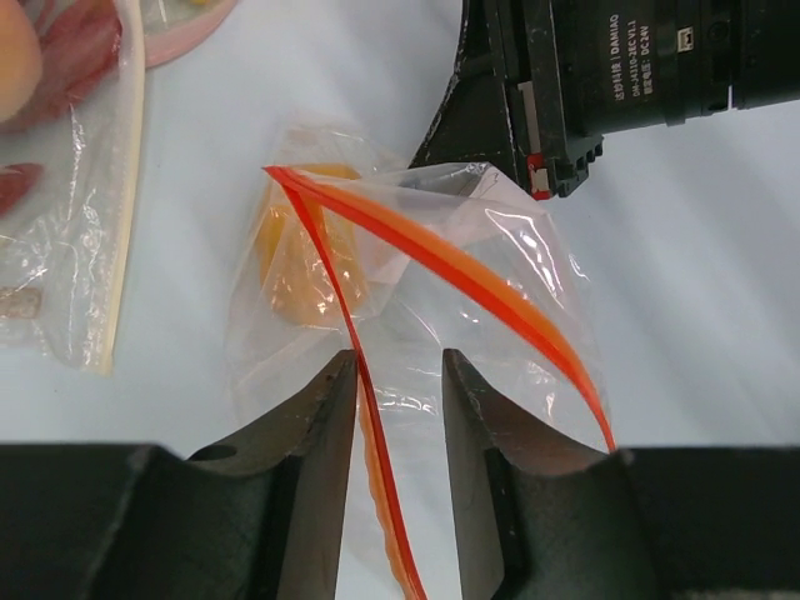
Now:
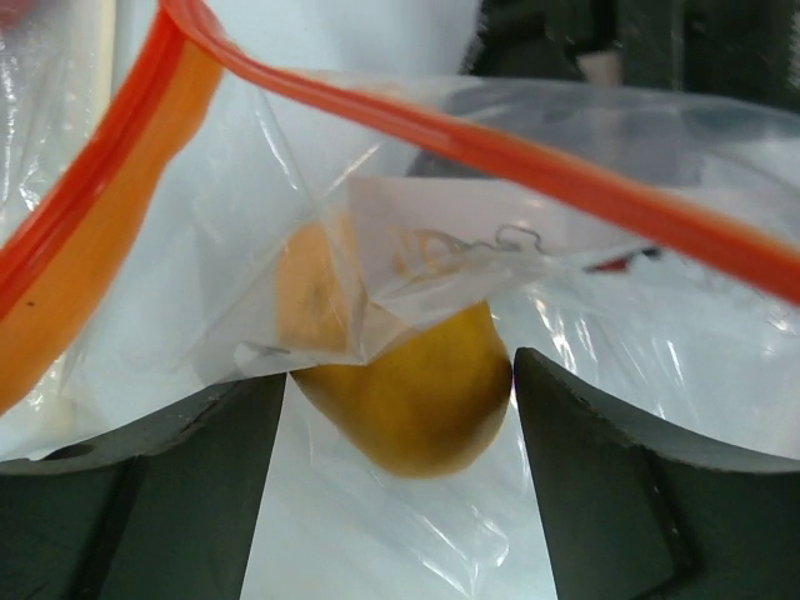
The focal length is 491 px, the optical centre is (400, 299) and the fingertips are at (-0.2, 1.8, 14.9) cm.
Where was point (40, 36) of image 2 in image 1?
[97, 112]
